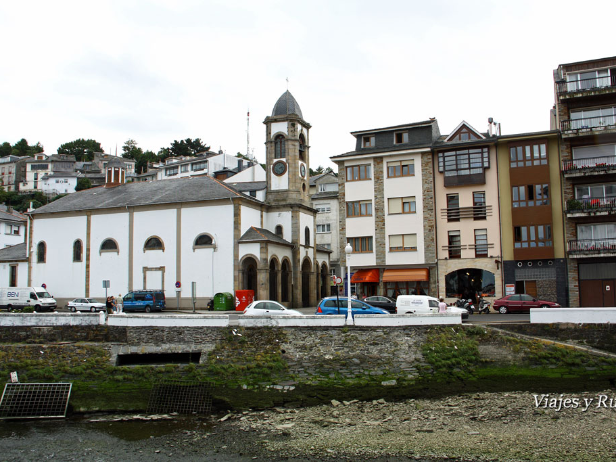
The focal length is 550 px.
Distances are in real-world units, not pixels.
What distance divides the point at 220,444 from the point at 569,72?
34.7m

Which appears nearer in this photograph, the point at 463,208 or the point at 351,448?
the point at 351,448

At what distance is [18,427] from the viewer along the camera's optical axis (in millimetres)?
18983

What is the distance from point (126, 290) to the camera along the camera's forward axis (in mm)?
44546

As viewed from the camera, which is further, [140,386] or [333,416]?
[140,386]

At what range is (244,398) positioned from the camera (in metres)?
20.3

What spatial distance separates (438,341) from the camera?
22205 mm

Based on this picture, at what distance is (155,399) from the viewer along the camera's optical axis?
20.5 meters

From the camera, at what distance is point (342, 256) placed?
42317 millimetres

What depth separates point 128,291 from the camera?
4445 centimetres

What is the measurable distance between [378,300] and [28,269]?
34.1m

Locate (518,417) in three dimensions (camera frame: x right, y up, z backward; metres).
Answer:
(6.61, -5.85, -17.06)

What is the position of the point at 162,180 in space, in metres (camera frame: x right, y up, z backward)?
(-13.08, 4.56, -49.91)

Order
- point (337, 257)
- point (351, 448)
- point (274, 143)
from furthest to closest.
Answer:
point (337, 257) > point (274, 143) > point (351, 448)

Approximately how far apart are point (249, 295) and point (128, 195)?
17405 millimetres

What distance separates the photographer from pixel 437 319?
2306 centimetres

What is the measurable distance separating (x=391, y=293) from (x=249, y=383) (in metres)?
20.9

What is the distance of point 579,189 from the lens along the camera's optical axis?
37061 millimetres

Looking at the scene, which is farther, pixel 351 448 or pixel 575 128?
pixel 575 128

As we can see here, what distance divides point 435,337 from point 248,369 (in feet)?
25.3

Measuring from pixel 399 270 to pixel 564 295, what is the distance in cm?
1114

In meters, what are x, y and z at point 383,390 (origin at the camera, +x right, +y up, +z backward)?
(2.78, -5.86, -20.13)

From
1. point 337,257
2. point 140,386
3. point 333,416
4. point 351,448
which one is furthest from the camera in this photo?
point 337,257
